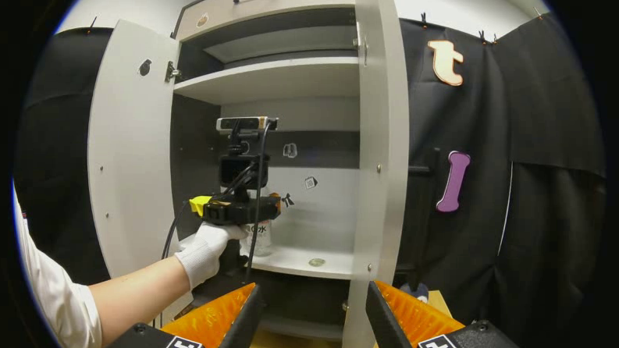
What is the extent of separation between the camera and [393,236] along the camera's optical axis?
17.4cm

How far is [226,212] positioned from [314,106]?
47.7 centimetres

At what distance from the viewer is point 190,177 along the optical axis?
675 mm

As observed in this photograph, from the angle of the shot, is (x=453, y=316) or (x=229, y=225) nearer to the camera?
(x=229, y=225)

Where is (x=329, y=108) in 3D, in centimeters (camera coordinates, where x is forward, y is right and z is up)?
(69.6, 5.9, 22.0)

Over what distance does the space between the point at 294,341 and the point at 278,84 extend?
830 millimetres

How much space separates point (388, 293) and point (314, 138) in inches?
24.90

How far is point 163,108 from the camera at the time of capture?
52.9 centimetres

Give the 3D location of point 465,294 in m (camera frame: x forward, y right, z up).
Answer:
(1.042, 0.916, -0.770)

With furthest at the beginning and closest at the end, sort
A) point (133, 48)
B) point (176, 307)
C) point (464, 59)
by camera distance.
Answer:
point (464, 59) > point (176, 307) > point (133, 48)

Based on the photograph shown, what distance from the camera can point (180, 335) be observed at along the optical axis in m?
0.072

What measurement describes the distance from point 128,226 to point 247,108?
1.803ft

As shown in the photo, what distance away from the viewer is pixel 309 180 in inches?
28.97

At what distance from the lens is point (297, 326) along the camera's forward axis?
0.512 metres

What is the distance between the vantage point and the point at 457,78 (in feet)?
2.974

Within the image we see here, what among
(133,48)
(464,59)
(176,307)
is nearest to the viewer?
(133,48)

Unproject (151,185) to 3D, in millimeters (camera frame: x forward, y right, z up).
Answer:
(512, -386, -23)

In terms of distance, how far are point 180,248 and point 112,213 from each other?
10.23 inches

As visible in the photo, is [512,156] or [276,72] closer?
[276,72]

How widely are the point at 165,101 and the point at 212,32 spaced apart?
0.239 metres

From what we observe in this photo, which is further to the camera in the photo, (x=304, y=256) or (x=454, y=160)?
(x=454, y=160)

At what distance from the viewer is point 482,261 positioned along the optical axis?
40.08 inches

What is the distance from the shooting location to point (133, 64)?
1.297ft
